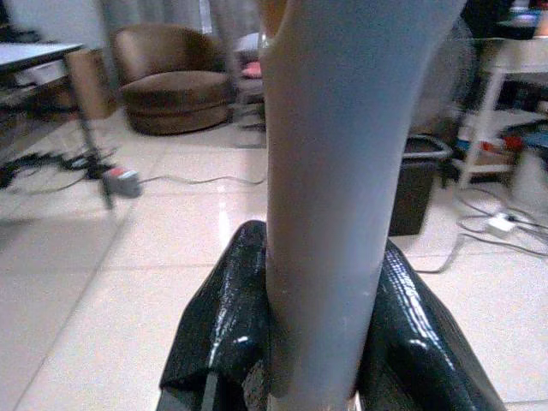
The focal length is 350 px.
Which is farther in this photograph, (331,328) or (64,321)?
(64,321)

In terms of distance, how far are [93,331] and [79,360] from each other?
0.251ft

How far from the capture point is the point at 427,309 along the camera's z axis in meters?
0.059

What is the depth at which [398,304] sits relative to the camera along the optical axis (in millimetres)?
60

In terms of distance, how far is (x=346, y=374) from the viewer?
67 millimetres

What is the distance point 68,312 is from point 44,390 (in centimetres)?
21.0

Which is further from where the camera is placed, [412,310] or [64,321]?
[64,321]

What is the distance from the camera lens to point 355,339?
0.208 feet

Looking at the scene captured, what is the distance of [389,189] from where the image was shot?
55 mm

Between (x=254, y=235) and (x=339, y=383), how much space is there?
0.033 meters

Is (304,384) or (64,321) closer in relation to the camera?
(304,384)

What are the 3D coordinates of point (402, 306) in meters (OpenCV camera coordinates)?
(0.022, 0.017, 0.059)

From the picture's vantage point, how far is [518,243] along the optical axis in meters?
1.222

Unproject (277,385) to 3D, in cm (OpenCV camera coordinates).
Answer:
(0.0, 3.7, 7.2)

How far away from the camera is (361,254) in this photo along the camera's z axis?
0.055 m

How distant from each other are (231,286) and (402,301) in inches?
1.16

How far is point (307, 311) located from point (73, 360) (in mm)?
1009

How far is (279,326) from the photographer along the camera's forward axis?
0.064 m

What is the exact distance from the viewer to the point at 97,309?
0.966 m

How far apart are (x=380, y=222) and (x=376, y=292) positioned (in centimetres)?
1.5

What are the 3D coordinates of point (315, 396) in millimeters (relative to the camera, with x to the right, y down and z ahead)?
(8, 39, 70)
